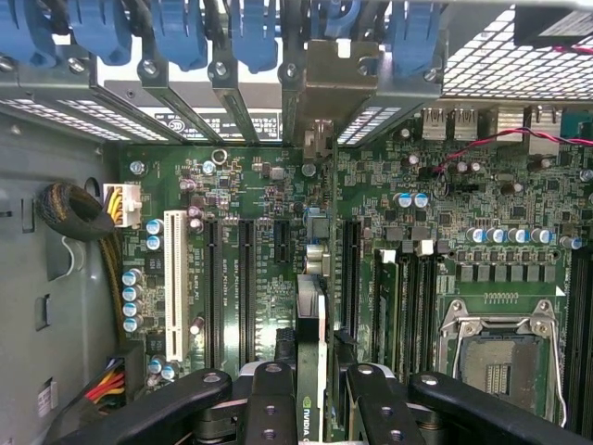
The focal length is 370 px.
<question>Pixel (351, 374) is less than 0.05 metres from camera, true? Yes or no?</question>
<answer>no</answer>
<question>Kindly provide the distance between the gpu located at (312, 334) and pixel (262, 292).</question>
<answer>That's roughly 0.092 metres.</answer>
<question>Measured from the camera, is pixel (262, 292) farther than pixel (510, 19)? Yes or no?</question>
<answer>yes</answer>
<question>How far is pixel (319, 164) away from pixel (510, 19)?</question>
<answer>0.126 metres or so.</answer>
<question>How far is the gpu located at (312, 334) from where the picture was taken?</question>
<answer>Roughly 0.131 metres from the viewpoint.</answer>
